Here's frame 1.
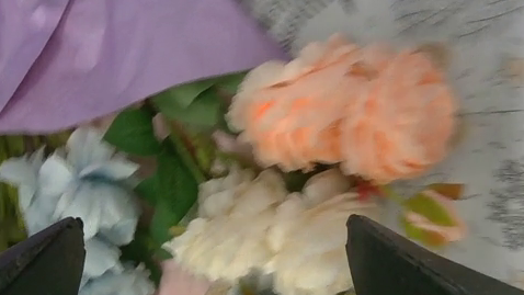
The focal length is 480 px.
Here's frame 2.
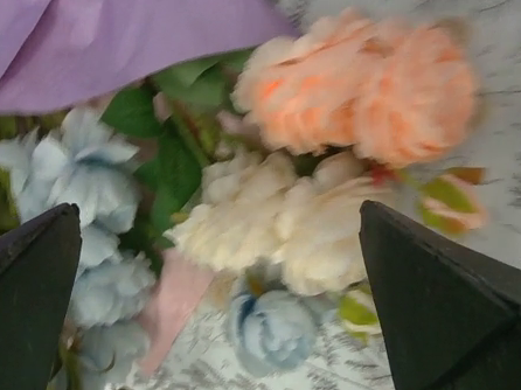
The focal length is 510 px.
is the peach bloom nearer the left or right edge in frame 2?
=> Right
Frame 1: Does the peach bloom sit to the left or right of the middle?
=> Right
